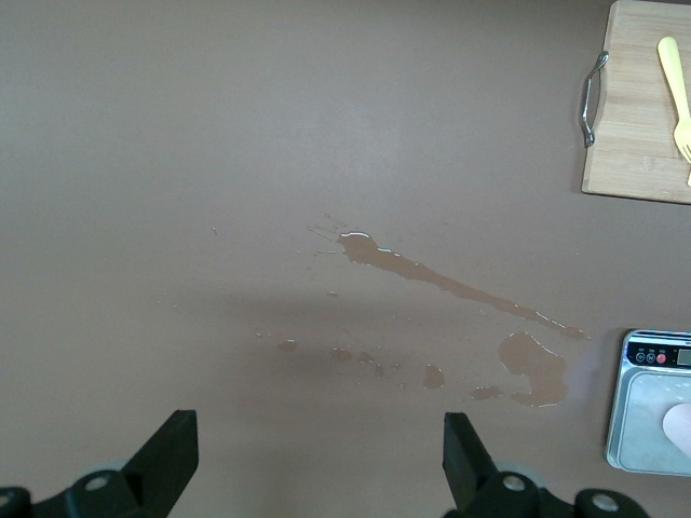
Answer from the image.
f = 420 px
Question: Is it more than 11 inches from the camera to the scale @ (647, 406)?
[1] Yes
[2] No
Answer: 1

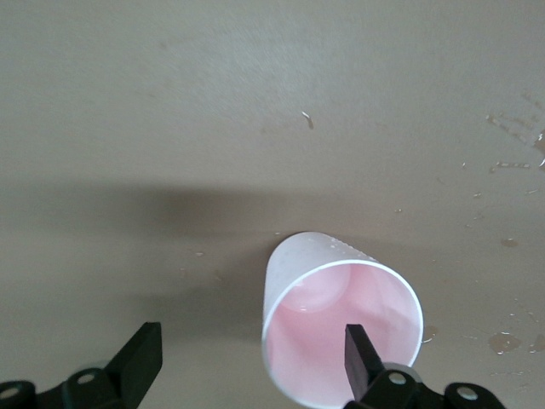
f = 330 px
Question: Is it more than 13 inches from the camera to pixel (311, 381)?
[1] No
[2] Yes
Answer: 1

